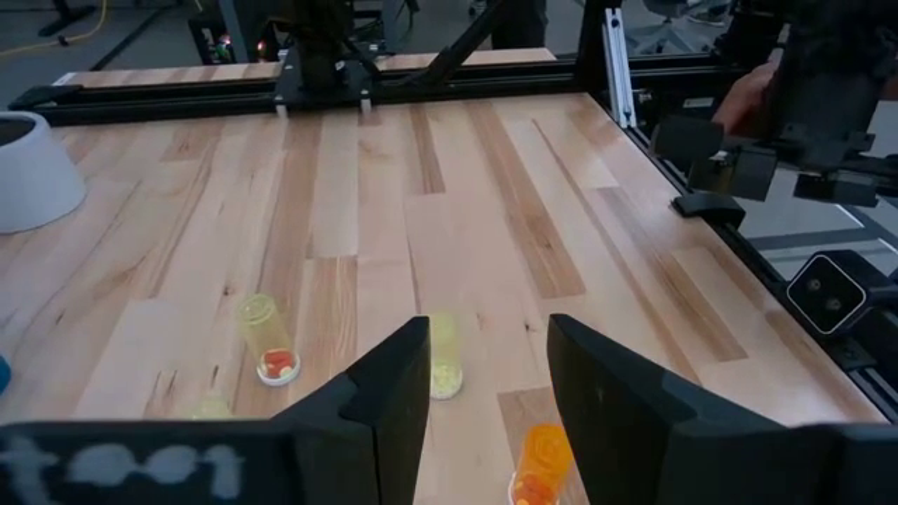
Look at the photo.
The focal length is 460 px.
[request] Along the viewing direction, how far away is the small orange translucent pill bottle at (270,342)? A rough figure will do.
[reply] The distance from the camera to the small orange translucent pill bottle at (270,342) is 274 mm.
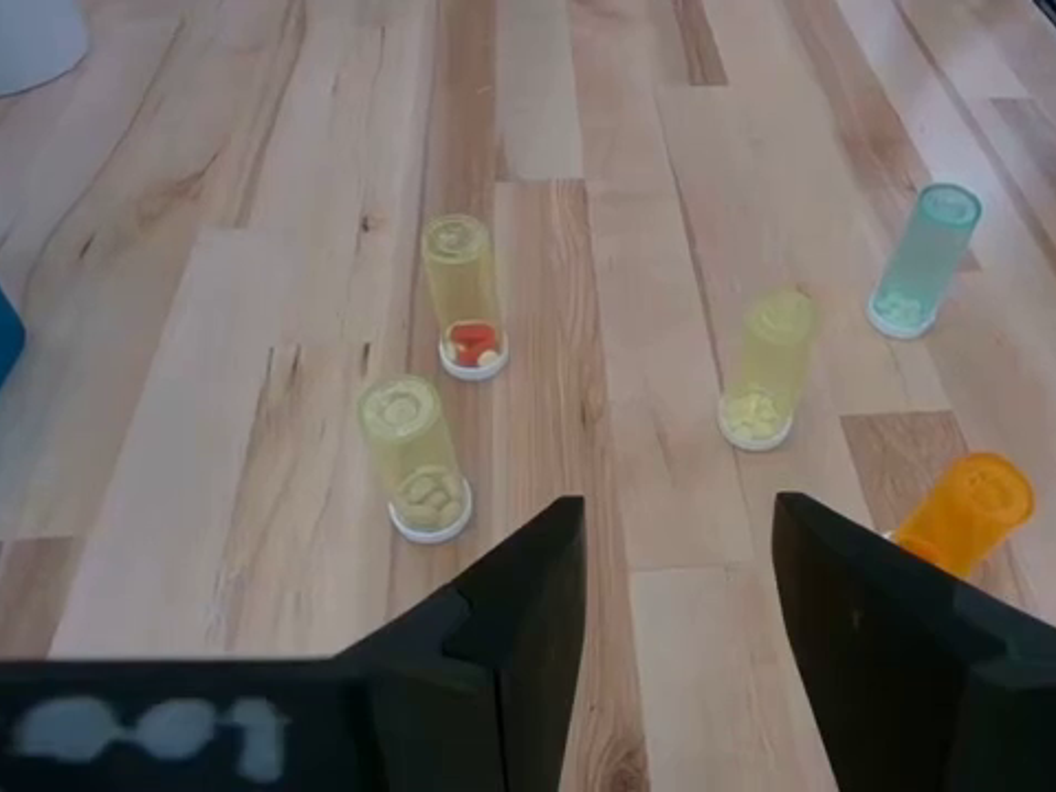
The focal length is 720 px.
[request] Along the viewing direction, how far away is the small orange translucent pill bottle at (977,504)? A rough figure will do.
[reply] The distance from the camera to the small orange translucent pill bottle at (977,504) is 185 mm.
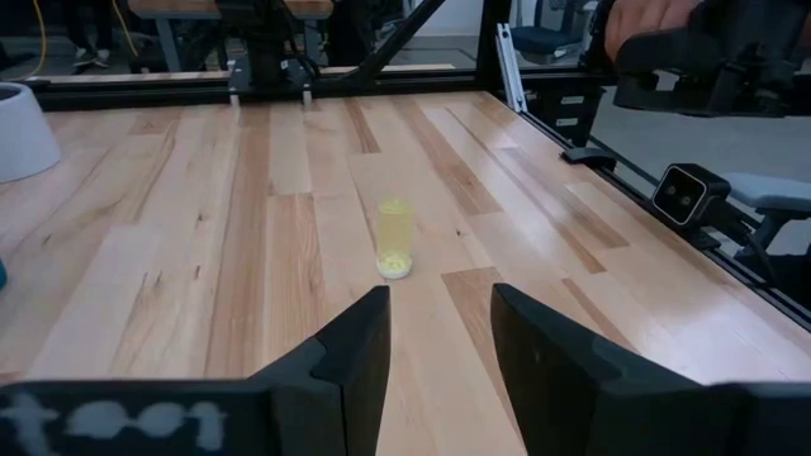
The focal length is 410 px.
[request] Along the viewing direction, how far away is the pale yellow bottle? A rough figure will do.
[reply] The distance from the camera to the pale yellow bottle is 283 mm.
